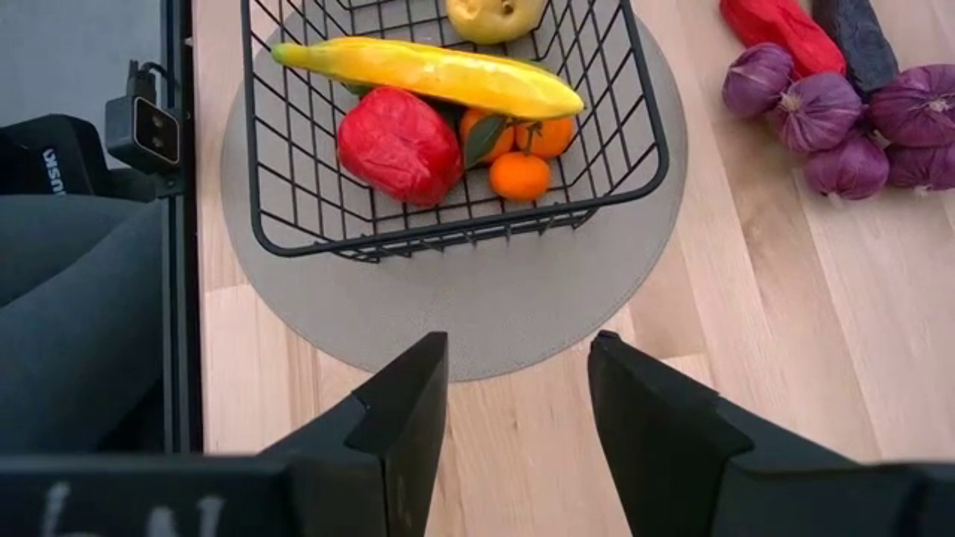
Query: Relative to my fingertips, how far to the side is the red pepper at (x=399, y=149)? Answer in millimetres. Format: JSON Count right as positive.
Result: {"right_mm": -62}
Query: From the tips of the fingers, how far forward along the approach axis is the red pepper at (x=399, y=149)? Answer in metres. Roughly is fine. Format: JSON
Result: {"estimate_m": 0.23}
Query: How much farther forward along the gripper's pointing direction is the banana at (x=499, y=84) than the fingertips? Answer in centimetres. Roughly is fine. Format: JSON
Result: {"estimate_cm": 23}
